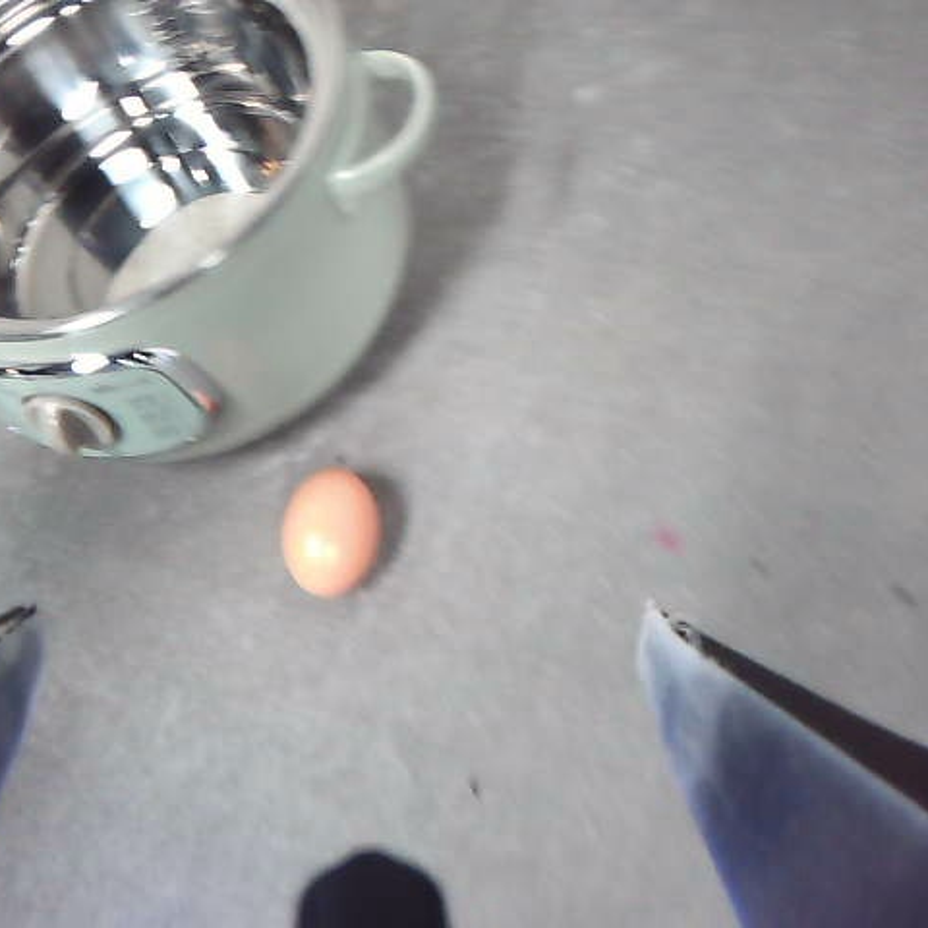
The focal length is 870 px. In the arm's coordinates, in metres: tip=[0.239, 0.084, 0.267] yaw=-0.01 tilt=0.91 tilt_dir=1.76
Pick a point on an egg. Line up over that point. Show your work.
Egg: pixel (331, 530)
Spot straight below the gripper: (512, 831)
Gap right in the image ≈ -0.064 m
Gap up in the image ≈ 0.117 m
Image right, in the arm's axes = (cos(yaw), sin(yaw)) = (cos(-0.01), sin(-0.01)) = (1.000, -0.010)
Image up, in the arm's axes = (-sin(yaw), cos(yaw)) = (0.010, 1.000)
Move = gap right · image right + gap up · image up = -0.064 · (1.000, -0.010) + 0.117 · (0.010, 1.000) = (-0.063, 0.118) m
Goal = tip + move = (0.239, 0.084) + (-0.063, 0.118) = (0.176, 0.202) m
Distance to move = √((-0.063)² + 0.118²) = 0.134 m
Lined up before the move (within 0.02 m)? 0.134 ≥ 0.02, so no
